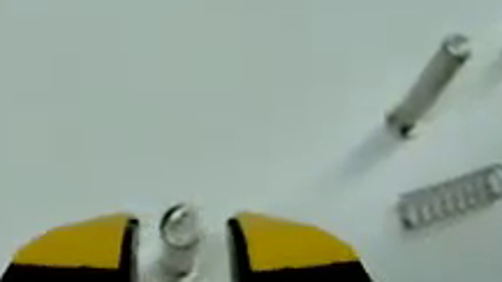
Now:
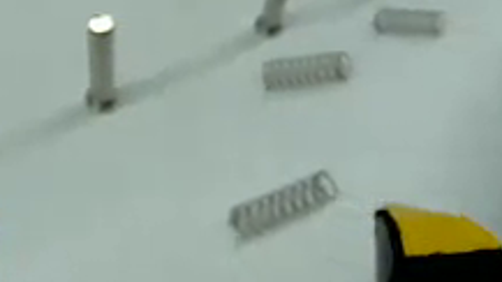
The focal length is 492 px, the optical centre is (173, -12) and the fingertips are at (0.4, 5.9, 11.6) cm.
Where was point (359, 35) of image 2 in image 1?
out of view
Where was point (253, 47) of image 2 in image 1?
[381, 158]
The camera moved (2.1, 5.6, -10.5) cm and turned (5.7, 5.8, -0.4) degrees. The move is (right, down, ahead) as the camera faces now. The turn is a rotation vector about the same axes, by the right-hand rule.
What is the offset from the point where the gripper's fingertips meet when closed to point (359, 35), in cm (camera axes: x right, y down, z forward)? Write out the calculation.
Match in image 1: out of view, so can't triangulate
Depth by eye ~ 30.7 cm
Right of the camera ~ 12.3 cm
Down from the camera ~ 3.2 cm
Offset = (right, down, depth) - fingertips = (12.3, 3.2, 30.7) - (0.4, 5.9, 11.6) = (11.9, -2.7, 19.1) cm
Between the fingers? no
